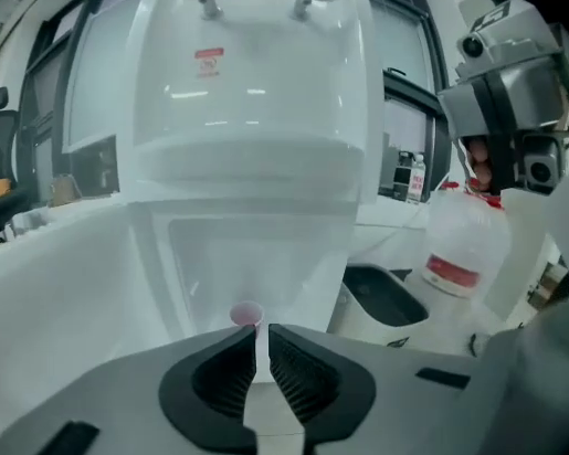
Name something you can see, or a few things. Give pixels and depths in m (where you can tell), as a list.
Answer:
- white water dispenser (249, 134)
- large water bottle (463, 271)
- small pink cup (245, 317)
- black bin (382, 299): 0.430 m

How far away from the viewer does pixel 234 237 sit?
0.232m

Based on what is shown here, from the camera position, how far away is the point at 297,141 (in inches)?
6.87

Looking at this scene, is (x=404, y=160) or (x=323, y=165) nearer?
(x=323, y=165)

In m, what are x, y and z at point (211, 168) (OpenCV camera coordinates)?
(-0.075, -0.064, 0.162)

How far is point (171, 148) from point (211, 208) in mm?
85

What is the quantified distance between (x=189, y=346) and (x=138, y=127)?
220 mm

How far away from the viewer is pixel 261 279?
266 millimetres

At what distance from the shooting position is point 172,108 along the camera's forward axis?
0.468ft

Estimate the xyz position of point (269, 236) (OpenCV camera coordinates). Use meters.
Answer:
(-0.022, 0.013, 0.239)

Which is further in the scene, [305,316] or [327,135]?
[305,316]

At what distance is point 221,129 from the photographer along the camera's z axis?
0.520 ft

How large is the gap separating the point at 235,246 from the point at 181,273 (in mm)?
101

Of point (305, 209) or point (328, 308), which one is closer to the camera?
point (305, 209)

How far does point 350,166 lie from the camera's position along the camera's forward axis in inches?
7.54

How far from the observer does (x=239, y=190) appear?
0.579 feet

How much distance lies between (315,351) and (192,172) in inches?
7.34

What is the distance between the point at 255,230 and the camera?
0.231 metres
